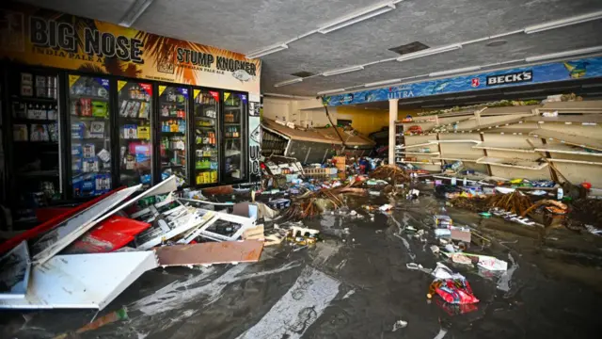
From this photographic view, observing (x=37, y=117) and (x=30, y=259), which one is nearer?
(x=30, y=259)

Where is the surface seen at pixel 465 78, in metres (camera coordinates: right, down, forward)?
(4.74, -2.62, 9.09)

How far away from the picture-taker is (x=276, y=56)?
300 inches

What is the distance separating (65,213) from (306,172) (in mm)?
6971

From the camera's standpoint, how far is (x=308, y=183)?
874cm

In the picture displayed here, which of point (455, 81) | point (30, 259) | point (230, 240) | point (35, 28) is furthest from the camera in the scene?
point (455, 81)

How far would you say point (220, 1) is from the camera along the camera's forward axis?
4.57 metres

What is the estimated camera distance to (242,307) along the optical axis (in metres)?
2.63

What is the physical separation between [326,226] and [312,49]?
4079mm

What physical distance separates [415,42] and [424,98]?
18.0ft

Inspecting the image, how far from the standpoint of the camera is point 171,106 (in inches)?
255

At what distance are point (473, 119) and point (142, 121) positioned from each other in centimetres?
848

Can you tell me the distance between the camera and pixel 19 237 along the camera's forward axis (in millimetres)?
3168

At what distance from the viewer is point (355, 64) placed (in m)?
8.30

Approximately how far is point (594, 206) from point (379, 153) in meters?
9.16

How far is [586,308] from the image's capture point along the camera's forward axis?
2629 millimetres

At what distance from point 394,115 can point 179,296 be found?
10.1 metres

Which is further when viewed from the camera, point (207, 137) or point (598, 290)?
point (207, 137)

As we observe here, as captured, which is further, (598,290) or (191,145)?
(191,145)

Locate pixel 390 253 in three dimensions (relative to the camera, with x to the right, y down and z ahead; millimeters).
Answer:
(1088, 1020, 3809)

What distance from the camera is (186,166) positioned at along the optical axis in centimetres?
668

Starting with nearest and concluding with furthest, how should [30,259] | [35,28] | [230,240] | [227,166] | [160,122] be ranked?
[30,259] → [230,240] → [35,28] → [160,122] → [227,166]

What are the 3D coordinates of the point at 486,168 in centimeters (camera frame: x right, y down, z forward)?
(529, -4, 895)
